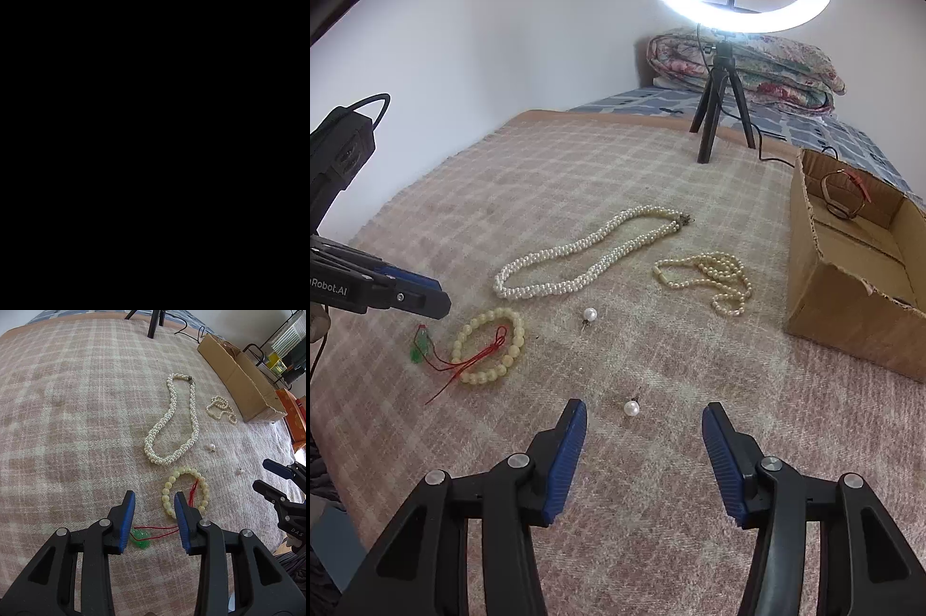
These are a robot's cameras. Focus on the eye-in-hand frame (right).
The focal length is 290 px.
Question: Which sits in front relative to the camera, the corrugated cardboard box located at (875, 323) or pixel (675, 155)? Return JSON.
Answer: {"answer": "corrugated cardboard box located at (875, 323)"}

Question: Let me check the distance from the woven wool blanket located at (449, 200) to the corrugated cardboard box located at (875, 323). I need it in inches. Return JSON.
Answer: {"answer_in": 18.4}

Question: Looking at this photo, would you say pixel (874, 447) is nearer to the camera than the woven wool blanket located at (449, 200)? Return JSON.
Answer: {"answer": true}

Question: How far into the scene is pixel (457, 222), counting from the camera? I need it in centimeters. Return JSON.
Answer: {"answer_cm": 29.6}

